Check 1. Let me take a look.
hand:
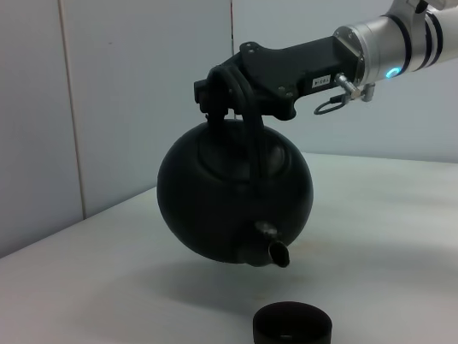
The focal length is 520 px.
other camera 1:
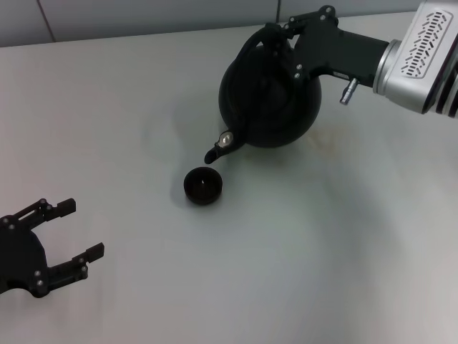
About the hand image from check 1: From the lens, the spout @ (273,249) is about 36.7 cm away.
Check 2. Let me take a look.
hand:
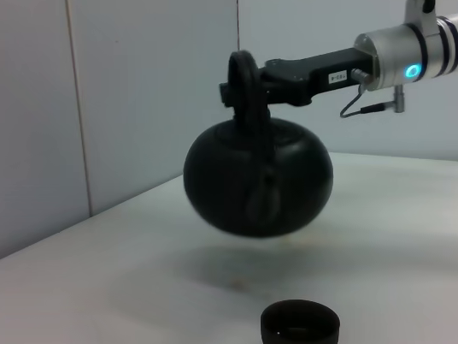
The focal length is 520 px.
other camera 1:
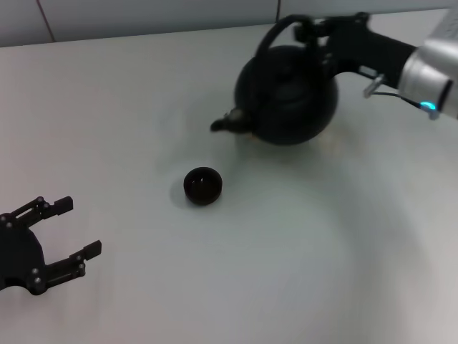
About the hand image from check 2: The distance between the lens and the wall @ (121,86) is 67.0 cm.
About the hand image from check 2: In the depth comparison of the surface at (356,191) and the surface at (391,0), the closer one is the surface at (356,191).
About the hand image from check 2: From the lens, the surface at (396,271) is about 46.8 cm away.
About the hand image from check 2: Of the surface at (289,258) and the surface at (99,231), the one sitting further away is the surface at (99,231).
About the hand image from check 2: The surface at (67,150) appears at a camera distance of 60.3 cm.
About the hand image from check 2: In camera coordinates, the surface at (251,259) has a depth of 50.7 cm.
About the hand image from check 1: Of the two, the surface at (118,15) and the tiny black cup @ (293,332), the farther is the surface at (118,15).
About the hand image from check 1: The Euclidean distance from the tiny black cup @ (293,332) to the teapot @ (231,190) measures 10.8 cm.
